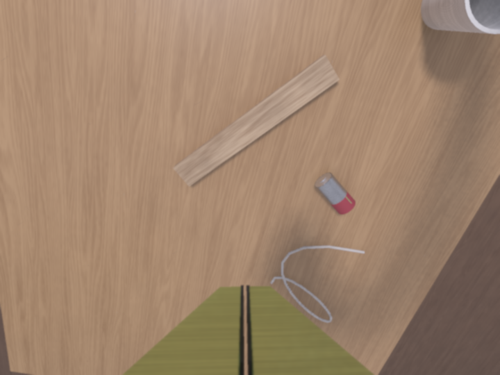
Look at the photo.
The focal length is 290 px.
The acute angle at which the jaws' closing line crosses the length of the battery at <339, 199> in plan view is 48°.
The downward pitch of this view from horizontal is 67°.
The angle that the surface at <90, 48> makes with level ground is 0°.
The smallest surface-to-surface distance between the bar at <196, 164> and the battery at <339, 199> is 8.7 cm.
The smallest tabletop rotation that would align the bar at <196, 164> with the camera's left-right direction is 36°.
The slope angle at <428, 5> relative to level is 83°.
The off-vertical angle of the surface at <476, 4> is 7°.
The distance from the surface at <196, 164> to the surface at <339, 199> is 17.6 cm.
